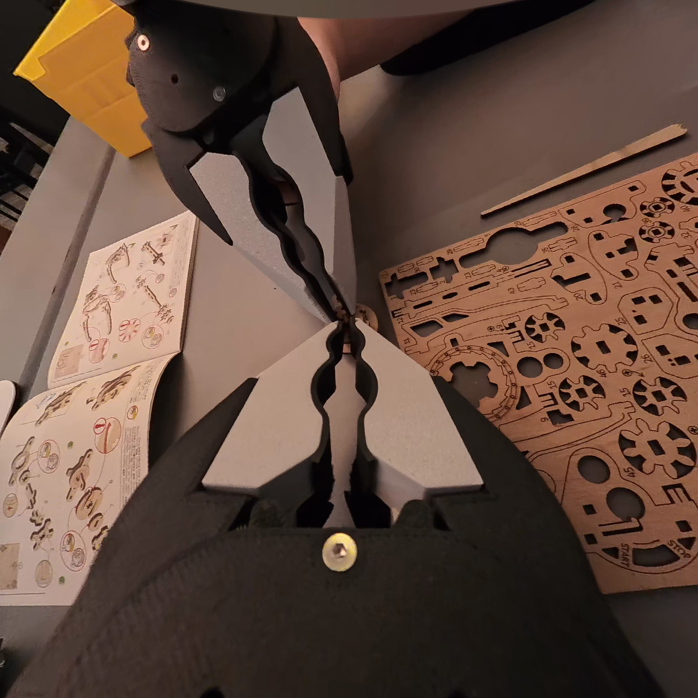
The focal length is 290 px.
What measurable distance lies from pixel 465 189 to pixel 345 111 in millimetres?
153

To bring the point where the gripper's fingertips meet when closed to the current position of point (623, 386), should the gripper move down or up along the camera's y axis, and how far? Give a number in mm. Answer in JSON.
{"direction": "down", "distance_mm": 30}

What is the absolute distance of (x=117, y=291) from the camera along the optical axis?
10.75 inches

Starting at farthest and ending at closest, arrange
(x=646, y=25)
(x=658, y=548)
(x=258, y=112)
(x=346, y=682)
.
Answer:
(x=646, y=25) → (x=258, y=112) → (x=658, y=548) → (x=346, y=682)

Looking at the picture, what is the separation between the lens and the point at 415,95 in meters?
0.236

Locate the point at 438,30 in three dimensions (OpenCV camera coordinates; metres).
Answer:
(0.068, -0.242, 0.223)

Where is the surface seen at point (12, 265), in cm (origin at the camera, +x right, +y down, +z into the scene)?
(-42.7, -10.6, 37.1)

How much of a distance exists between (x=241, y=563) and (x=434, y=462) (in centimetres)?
4.4

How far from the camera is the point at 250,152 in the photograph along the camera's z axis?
0.492ft

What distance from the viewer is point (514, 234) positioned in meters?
0.165

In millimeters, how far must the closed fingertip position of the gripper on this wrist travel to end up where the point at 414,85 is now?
228

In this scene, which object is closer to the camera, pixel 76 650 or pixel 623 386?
pixel 76 650

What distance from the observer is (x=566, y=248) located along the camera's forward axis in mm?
150

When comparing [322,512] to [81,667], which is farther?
[322,512]

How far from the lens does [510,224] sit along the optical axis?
0.541 ft

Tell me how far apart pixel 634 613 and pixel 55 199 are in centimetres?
66.1

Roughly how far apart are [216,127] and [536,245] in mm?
173

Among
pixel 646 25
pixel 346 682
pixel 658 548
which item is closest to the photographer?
pixel 346 682

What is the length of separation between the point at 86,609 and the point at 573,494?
0.148m

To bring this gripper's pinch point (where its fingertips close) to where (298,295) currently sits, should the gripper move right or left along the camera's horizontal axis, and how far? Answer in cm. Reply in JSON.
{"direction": "left", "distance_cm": 2.5}

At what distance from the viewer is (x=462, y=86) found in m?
0.222

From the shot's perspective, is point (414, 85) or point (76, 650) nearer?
point (76, 650)

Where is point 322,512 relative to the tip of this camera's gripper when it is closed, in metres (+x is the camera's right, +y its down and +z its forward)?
(-0.012, 0.095, -0.009)

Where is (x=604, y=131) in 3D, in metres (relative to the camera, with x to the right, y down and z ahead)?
(0.148, -0.126, 0.169)

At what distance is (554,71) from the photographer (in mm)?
198

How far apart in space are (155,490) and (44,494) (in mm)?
210

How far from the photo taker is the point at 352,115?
0.255 metres
